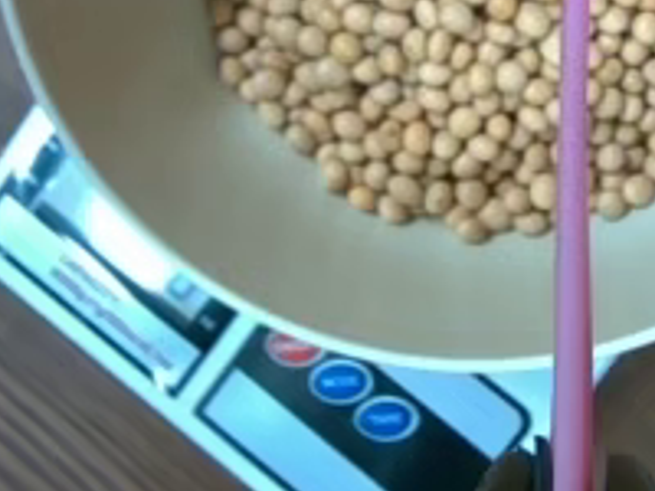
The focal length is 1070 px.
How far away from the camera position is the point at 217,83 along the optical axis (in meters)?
0.231

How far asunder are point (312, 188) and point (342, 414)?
6.7cm

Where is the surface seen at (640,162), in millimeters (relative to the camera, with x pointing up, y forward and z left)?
(17, 218, -66)

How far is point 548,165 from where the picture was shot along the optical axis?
217 millimetres

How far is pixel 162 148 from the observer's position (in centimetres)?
20.7

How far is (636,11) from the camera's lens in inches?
8.22

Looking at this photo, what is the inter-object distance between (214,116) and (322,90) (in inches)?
0.89

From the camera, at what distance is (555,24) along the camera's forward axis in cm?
20.9

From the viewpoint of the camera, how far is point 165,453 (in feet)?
0.996

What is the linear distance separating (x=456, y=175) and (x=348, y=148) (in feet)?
0.079

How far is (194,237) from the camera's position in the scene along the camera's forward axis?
0.195 metres

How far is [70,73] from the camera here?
7.77 inches

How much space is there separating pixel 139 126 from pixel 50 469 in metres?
0.139

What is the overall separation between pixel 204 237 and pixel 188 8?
0.192 ft

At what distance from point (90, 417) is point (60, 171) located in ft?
0.222

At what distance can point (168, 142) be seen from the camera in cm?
21.0

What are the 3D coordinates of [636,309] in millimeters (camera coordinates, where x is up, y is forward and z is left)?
(-11, 179, -53)

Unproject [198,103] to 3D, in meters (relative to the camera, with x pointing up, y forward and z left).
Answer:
(0.029, 0.223, 0.025)
